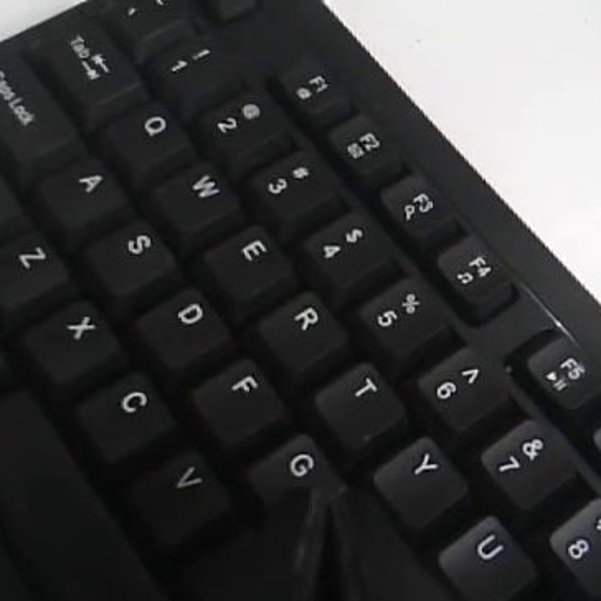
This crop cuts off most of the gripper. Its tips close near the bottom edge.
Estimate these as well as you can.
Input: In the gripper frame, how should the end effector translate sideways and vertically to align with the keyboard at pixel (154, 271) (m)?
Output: The gripper should go 0.033 metres to the left and 0.034 metres up.
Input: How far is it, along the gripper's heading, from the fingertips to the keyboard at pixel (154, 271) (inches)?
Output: 2.3 inches.
